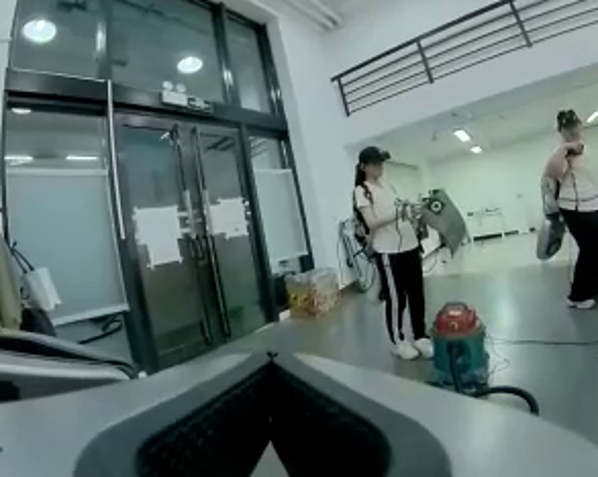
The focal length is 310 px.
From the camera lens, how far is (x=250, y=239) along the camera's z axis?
12.234 ft

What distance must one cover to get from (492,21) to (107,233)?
5.680 meters

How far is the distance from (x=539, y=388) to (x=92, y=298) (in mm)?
3159

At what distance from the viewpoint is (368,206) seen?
2100 mm

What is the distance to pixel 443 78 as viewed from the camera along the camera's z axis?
162.41 inches

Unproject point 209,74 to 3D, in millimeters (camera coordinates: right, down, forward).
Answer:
(-1171, -2167, 3617)

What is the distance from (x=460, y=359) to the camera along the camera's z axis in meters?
1.619

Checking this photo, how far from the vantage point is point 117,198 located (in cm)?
244.8

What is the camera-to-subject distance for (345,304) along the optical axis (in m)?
4.069

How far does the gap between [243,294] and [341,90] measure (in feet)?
13.352

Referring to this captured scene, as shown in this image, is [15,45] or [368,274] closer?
[15,45]

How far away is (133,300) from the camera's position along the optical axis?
250.7 centimetres

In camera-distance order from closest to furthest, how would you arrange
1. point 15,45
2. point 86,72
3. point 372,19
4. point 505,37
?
point 15,45 → point 86,72 → point 505,37 → point 372,19

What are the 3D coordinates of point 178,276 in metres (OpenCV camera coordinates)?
(-1.186, 0.389, 2.918)

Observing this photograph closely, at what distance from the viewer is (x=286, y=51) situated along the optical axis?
4.330 meters

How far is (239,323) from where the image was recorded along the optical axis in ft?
11.288

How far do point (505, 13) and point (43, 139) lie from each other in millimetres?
5934

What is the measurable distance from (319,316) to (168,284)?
6.041 feet

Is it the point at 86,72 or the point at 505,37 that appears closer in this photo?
the point at 86,72

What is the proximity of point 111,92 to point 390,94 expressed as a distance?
4.195m

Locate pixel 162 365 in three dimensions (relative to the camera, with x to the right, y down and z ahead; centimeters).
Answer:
(-126.4, 122.6, 266.2)

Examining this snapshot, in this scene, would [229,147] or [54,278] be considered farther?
[229,147]

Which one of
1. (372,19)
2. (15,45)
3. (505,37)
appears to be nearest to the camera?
(15,45)
